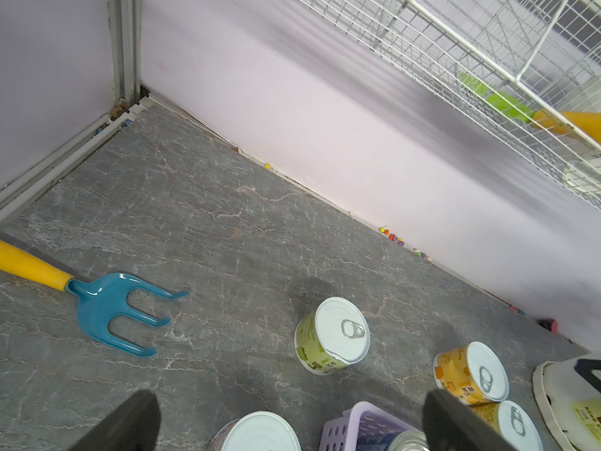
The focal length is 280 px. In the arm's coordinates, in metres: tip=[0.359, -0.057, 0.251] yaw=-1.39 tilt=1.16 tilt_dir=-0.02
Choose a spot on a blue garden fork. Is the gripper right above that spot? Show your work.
Blue garden fork: at (101, 295)
Where the gripper would land: (185, 446)
Error right in the image ≈ -0.114 m
Error up in the image ≈ 0.125 m
Image right, in the arm's axes = (cos(yaw), sin(yaw)) = (cos(-1.39), sin(-1.39)) = (0.180, -0.984)
Image up, in the arm's axes = (-sin(yaw), cos(yaw)) = (0.984, 0.180)
Move = error right * image right + error up * image up = -0.114 * (0.180, -0.984) + 0.125 * (0.984, 0.180) = (0.102, 0.135) m
Goal = tip + move = (0.359, -0.057) + (0.102, 0.135) = (0.461, 0.078) m
Length of the move = sqrt(0.102^2 + 0.135^2) = 0.169 m
Lined up (within 0.02 m)? 0.169 >= 0.02, so no
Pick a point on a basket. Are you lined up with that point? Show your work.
Basket: at (359, 417)
Where the gripper would land: (185, 446)
Error right in the image ≈ 0.143 m
Error up in the image ≈ 0.021 m
Image right, in the arm's axes = (cos(yaw), sin(yaw)) = (cos(-1.39), sin(-1.39)) = (0.180, -0.984)
Image up, in the arm's axes = (-sin(yaw), cos(yaw)) = (0.984, 0.180)
Move = error right * image right + error up * image up = 0.143 * (0.180, -0.984) + 0.021 * (0.984, 0.180) = (0.046, -0.137) m
Goal = tip + move = (0.359, -0.057) + (0.046, -0.137) = (0.405, -0.194) m
Length of the move = sqrt(0.046^2 + (-0.137)^2) = 0.145 m
Lined up (within 0.02 m)? 0.145 >= 0.02, so no
